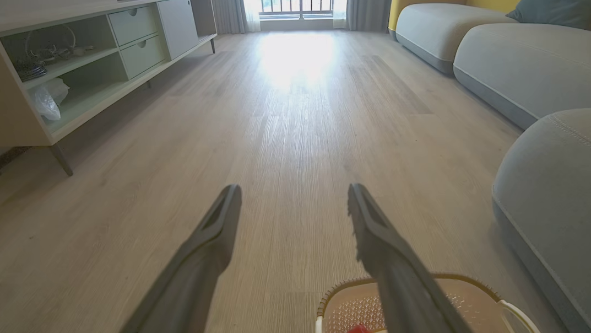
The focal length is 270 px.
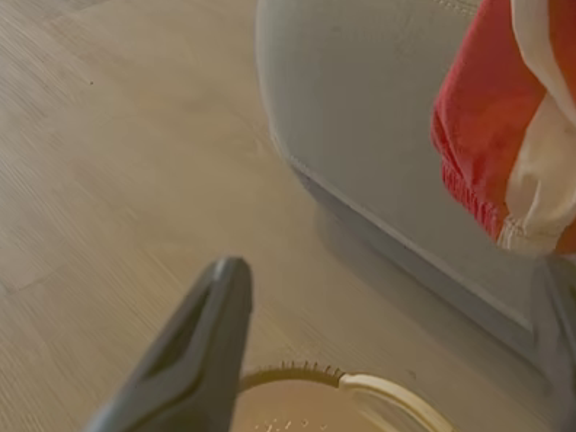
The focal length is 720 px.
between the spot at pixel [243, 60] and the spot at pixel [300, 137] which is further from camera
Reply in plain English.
I think the spot at pixel [243, 60].

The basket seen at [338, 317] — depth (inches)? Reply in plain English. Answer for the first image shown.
Its depth is about 18.0 in.

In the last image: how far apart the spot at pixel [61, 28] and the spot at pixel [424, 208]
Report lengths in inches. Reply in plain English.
Around 35.8 in, point to point.

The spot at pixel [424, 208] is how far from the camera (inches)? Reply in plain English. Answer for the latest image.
About 22.5 in from the camera.

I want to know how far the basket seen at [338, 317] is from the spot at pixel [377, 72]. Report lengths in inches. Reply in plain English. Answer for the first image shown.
About 66.9 in.

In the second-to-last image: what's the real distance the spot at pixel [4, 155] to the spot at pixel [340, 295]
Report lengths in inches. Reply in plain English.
Roughly 56.9 in in a straight line.

